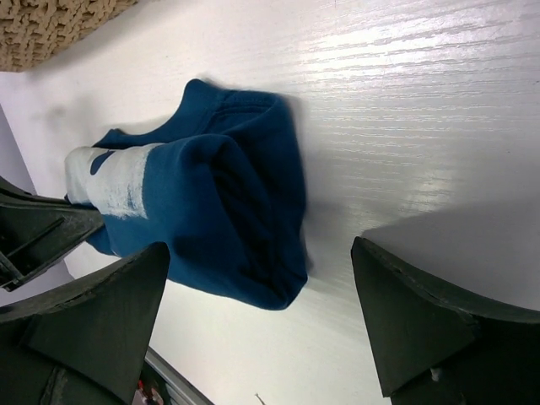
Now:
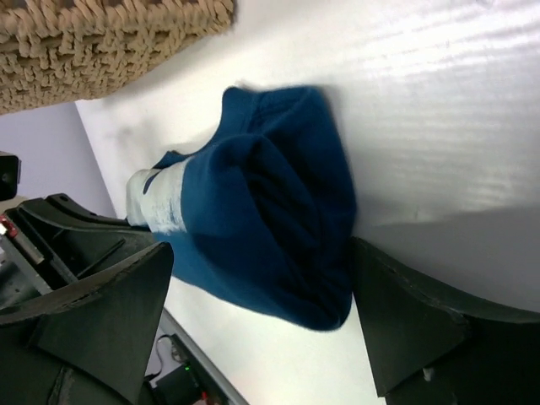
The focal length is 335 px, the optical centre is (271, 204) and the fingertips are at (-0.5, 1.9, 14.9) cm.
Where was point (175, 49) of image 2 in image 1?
[109, 11]
